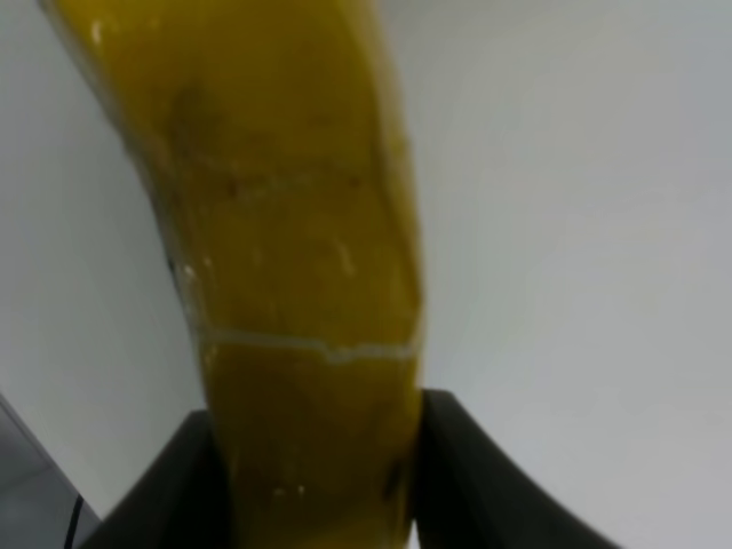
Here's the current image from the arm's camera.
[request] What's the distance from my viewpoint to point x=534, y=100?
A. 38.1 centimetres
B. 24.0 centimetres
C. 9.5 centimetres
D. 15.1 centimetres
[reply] B
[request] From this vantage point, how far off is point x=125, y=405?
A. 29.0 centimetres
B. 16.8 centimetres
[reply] A
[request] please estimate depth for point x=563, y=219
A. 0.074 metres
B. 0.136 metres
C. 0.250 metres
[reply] C
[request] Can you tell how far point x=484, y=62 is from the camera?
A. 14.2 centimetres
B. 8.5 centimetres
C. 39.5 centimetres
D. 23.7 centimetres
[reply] D
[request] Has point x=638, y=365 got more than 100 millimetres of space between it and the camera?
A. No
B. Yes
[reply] B
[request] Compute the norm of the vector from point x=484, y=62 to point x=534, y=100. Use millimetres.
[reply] 21 millimetres
